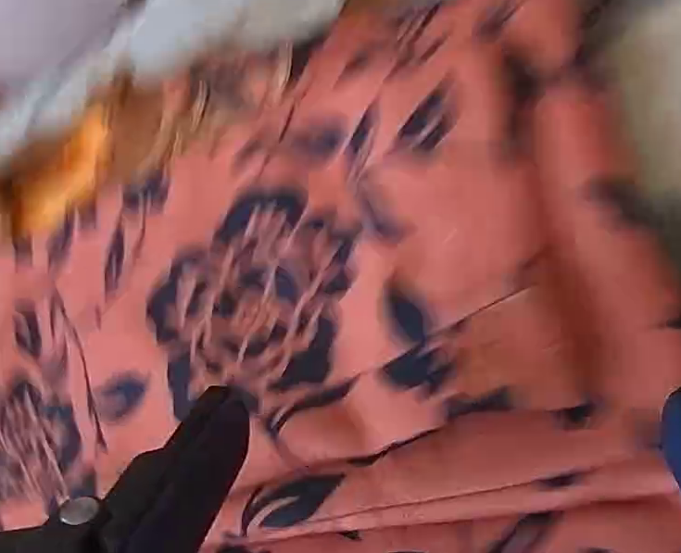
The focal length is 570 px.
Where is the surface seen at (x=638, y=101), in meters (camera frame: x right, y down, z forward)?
(0.109, -0.065, 0.183)

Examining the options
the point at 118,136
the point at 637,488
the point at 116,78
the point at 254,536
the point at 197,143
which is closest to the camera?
the point at 637,488

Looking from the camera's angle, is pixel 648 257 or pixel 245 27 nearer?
pixel 648 257

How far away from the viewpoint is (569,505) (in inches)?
5.06

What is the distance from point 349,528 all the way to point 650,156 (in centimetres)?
15.5

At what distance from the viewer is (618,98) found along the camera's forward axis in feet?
0.62

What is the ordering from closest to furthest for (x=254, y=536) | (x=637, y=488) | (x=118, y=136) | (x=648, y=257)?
(x=637, y=488)
(x=648, y=257)
(x=254, y=536)
(x=118, y=136)

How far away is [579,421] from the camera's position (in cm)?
13.5

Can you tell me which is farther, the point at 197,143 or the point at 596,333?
the point at 197,143

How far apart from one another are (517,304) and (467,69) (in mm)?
95

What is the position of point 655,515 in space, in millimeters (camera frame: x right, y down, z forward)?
(74, 62, 117)

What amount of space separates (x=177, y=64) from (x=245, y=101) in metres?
0.12

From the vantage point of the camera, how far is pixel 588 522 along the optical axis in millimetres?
124

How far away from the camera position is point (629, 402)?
130 mm

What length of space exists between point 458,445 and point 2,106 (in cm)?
56.7

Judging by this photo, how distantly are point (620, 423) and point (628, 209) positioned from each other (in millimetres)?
63

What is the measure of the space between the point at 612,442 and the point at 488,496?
0.116ft

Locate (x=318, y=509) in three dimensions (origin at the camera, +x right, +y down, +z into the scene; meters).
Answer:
(-0.009, 0.068, 0.157)

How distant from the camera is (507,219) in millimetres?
169

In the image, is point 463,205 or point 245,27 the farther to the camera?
point 245,27

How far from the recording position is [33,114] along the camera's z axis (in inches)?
17.96

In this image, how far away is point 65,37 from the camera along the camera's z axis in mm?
442

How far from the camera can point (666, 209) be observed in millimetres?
161
